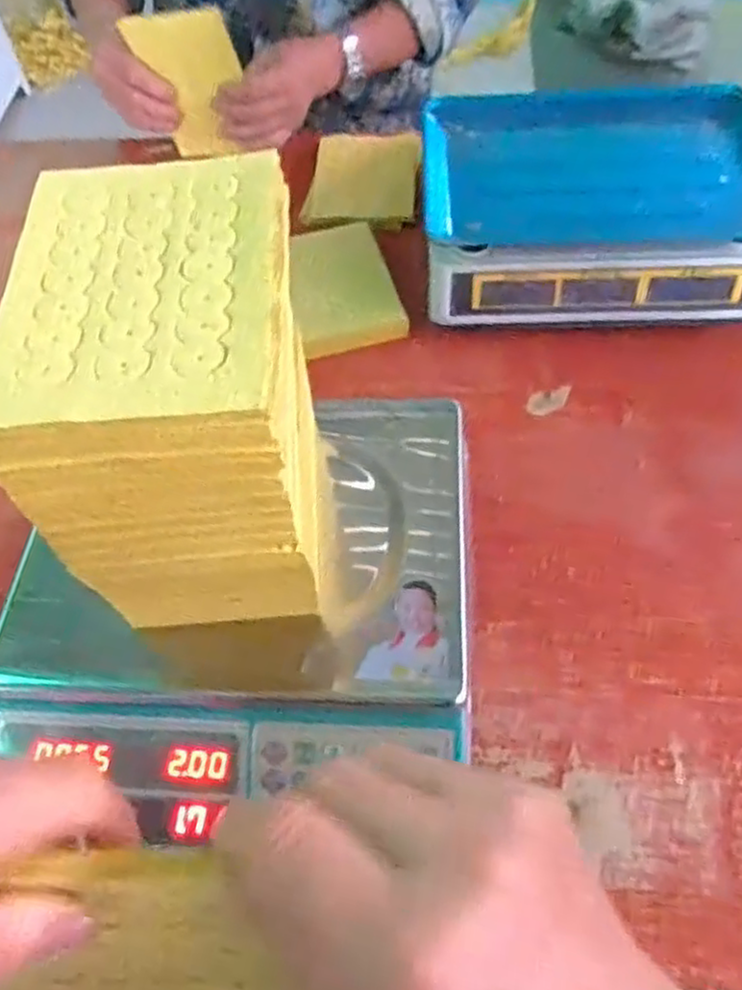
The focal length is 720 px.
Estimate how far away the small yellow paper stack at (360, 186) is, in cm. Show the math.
Opposite edges: (311, 182), (418, 181)
Physical span ≈ 12.5 cm
Apparent span = sqrt((418 - 311)^2 + (182 - 181)^2) = 107 px
Depth = focal length * physical span / apparent span = 720 * 12.5 / 107 = 84.1 cm
